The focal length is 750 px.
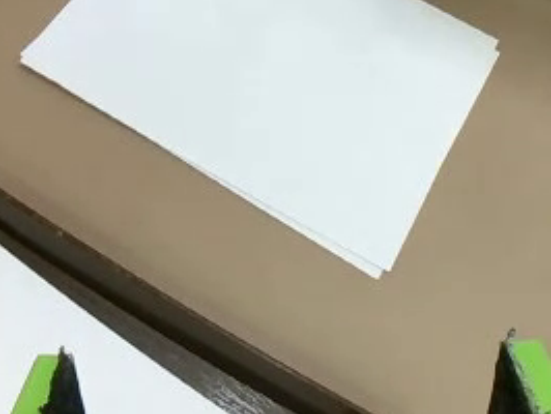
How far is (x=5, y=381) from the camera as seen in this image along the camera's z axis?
1.421 ft

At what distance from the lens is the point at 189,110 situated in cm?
51.2

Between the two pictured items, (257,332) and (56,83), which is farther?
(56,83)

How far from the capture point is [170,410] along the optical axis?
1.448 ft

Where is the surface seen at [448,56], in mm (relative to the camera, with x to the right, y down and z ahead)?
(132, -113, 551)

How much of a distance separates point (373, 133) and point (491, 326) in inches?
6.21

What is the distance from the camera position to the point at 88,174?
488mm

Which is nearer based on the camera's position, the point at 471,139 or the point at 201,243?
the point at 201,243

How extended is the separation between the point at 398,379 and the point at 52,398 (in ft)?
1.19

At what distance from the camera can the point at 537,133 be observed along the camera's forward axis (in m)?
0.54

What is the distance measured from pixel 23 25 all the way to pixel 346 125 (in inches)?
9.76

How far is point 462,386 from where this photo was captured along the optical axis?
0.47 meters

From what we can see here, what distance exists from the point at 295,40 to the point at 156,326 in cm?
23.1

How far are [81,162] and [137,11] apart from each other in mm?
126

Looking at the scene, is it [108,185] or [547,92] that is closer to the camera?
[108,185]

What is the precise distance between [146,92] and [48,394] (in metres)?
0.40

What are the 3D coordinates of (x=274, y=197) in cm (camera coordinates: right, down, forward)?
(-0.1, -0.6, 49.9)

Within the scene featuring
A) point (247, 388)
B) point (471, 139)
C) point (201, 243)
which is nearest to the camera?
point (247, 388)

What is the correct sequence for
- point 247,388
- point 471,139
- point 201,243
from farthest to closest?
1. point 471,139
2. point 201,243
3. point 247,388

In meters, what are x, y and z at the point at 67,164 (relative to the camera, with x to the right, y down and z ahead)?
(-0.140, -0.027, 0.489)

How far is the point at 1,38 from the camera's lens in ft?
1.68

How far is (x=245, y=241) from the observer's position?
48.7cm

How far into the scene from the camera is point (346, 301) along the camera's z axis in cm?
48.2
